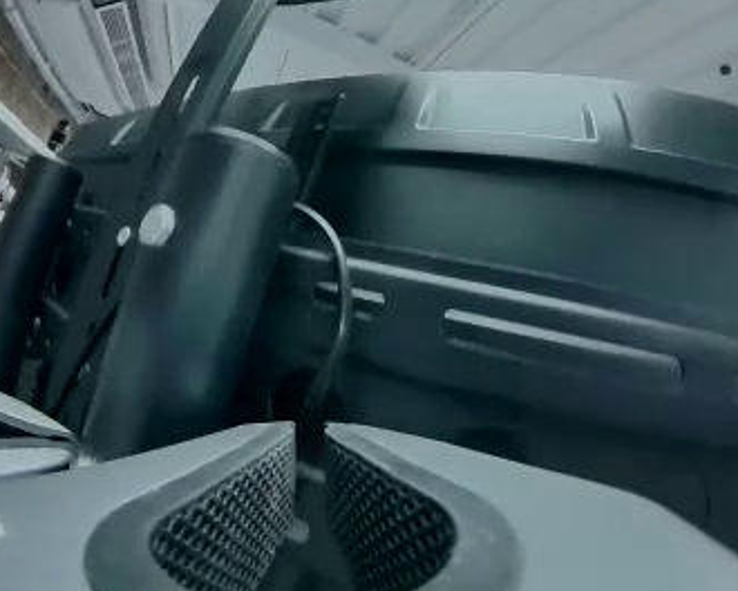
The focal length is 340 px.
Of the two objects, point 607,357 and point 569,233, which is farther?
point 569,233

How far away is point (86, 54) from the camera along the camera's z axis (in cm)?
130.9

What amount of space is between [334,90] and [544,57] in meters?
1.770

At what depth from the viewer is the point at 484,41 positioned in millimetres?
1412

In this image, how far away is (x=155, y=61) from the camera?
176.0 centimetres

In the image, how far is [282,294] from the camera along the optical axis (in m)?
0.134

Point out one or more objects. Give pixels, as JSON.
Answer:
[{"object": "thin black cable", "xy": [345, 285]}]

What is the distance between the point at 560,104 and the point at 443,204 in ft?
0.449

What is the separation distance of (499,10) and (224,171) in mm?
1789

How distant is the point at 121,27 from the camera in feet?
3.903

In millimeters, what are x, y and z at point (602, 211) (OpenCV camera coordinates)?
(147, -48, 191)

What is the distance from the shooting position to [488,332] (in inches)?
4.41

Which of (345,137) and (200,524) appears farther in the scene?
(345,137)

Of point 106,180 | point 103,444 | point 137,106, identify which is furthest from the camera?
point 137,106

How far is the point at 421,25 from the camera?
4.530 feet

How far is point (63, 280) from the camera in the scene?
0.636ft

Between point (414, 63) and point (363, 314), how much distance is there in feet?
6.670

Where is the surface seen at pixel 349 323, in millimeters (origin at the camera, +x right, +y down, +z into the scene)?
(-7, 10, 124)
